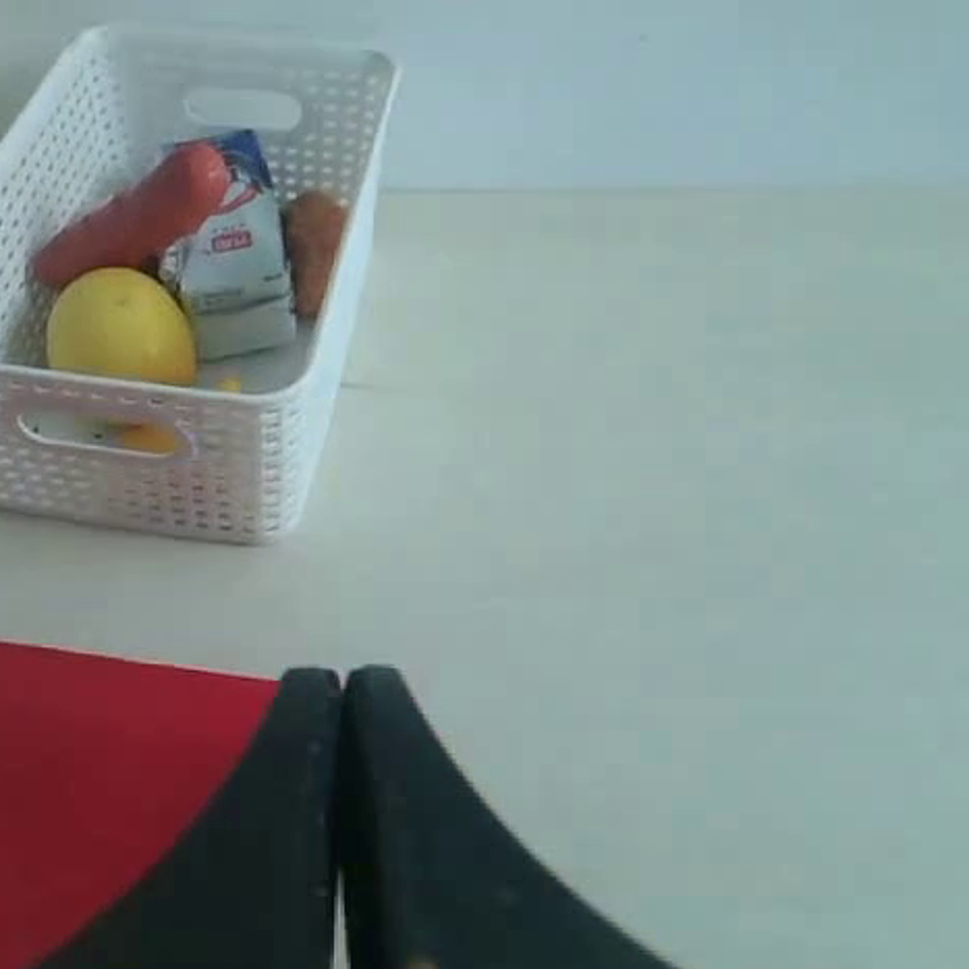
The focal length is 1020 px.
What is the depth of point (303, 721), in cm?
10.0
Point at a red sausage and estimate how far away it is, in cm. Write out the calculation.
Position in the image: (148, 216)
Opposite edges: (114, 196), (155, 253)
Apparent span = sqrt((155 - 114)**2 + (253 - 196)**2) = 70 px
Physical span ~ 2.7 cm
Depth = focal length * physical span / apparent span = 1020 * 2.7 / 70 = 39.3 cm
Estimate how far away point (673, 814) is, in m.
0.316
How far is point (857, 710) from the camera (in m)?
0.338
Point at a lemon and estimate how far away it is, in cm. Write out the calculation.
Position in the image: (117, 322)
Opposite edges: (51, 315), (189, 331)
Apparent span = sqrt((189 - 51)**2 + (331 - 315)**2) = 139 px
Physical span ~ 5.3 cm
Depth = focal length * physical span / apparent span = 1020 * 5.3 / 139 = 38.9 cm
